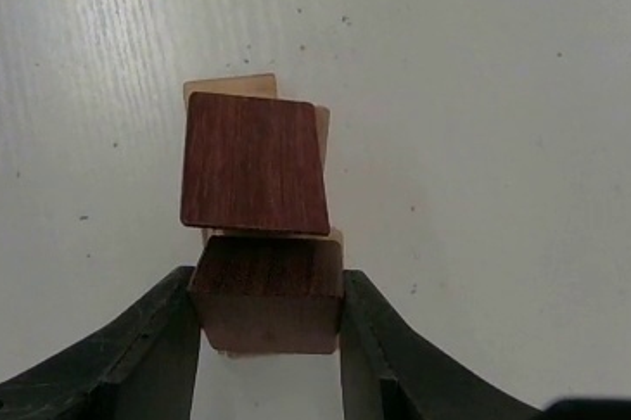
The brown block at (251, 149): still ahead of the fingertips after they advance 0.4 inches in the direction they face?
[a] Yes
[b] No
[a] Yes
